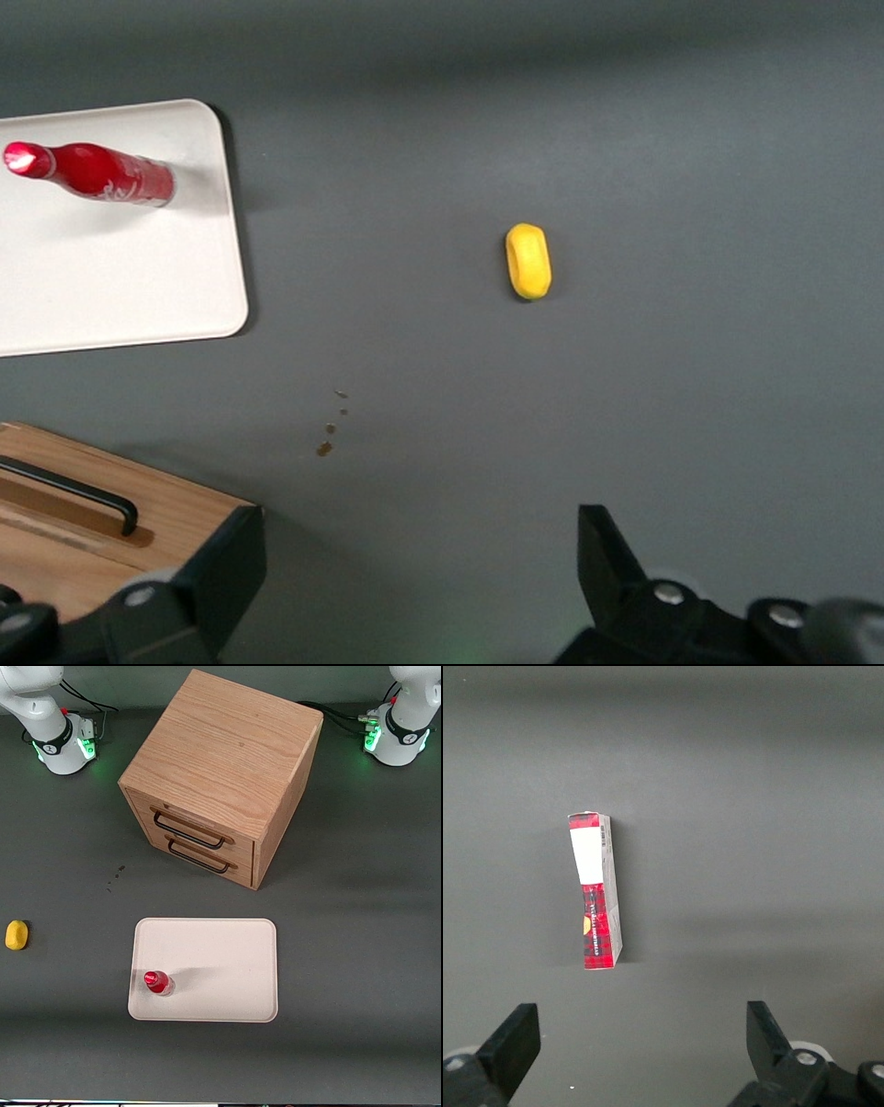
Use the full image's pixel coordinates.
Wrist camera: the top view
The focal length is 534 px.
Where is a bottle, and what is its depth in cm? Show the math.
Location: (96, 173)
Edge pixels: (82, 197), (96, 145)
Span in pixels = sqrt((96 - 82)^2 + (197 - 145)^2) = 54 px
Real span ≈ 5.0 cm
Depth = focal length * real span / span in pixels = 534 * 5.0 / 54 = 49.4 cm
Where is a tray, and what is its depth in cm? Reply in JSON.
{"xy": [124, 275], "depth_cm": 62.2}
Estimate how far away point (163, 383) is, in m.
0.64
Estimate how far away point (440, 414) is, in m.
0.64
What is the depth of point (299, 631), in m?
0.69
